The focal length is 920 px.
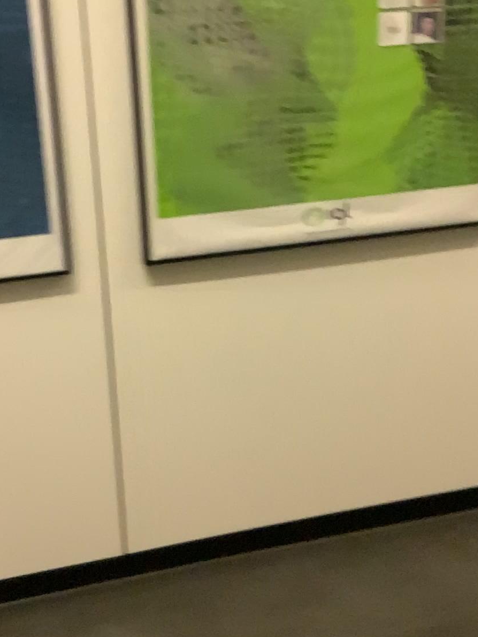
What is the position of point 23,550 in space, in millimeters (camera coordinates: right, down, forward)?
(-532, 572, 2320)

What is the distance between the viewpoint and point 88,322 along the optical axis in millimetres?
2170

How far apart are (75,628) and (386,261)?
1.17 meters

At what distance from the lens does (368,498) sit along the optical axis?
260 centimetres

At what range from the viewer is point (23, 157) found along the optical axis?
1.98m

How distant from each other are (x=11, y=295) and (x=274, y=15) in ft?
2.86

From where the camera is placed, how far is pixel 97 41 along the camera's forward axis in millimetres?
1961

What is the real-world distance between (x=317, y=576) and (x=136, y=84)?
1.31 meters

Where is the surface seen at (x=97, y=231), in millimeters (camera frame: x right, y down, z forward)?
(-326, -200, 2106)

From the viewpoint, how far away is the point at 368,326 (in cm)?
241

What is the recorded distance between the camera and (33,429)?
2218 millimetres

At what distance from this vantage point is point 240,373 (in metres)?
2.34

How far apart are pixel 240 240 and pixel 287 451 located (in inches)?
24.0

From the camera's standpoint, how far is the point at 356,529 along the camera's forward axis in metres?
2.59

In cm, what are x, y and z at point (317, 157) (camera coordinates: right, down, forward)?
(19, -38, 218)

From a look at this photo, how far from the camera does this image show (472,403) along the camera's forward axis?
2.60m
